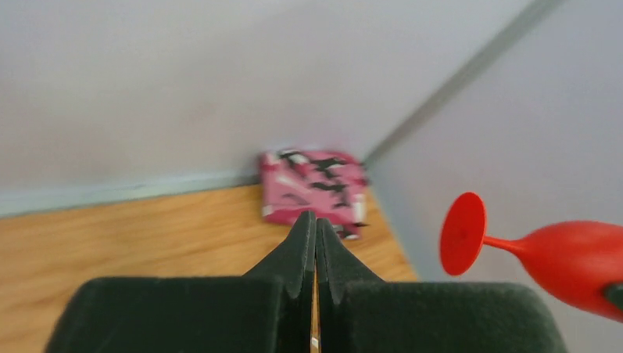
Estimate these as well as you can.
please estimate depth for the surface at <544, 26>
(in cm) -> Around 66.3 centimetres.
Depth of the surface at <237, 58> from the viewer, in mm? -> Around 457 millimetres.
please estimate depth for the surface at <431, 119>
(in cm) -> Around 85.9 centimetres.
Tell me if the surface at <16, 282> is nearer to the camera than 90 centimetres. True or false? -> True.
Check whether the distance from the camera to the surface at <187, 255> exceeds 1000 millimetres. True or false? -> False.
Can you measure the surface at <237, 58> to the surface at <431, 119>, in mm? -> Around 573 millimetres.
